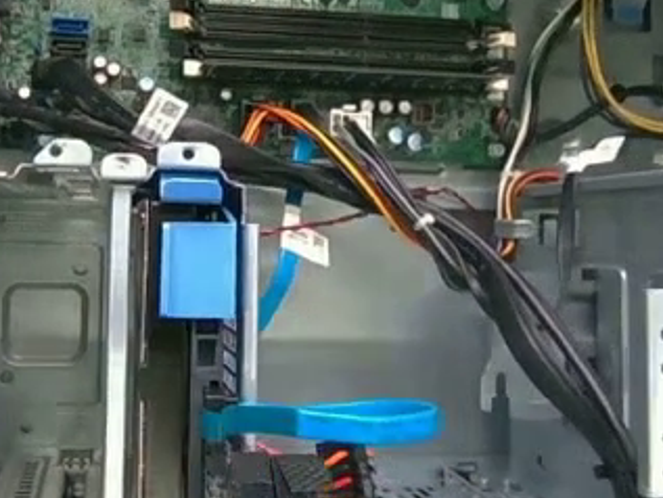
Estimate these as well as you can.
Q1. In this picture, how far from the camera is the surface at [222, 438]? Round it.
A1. Roughly 22 centimetres.

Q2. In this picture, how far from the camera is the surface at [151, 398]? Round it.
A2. Roughly 23 centimetres.

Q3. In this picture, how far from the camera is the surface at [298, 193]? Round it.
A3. Roughly 33 centimetres.

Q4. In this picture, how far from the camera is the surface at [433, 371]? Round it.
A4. Roughly 42 centimetres.

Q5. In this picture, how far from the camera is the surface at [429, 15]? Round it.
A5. Roughly 39 centimetres.

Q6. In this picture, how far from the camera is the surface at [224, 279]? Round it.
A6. Roughly 23 centimetres.

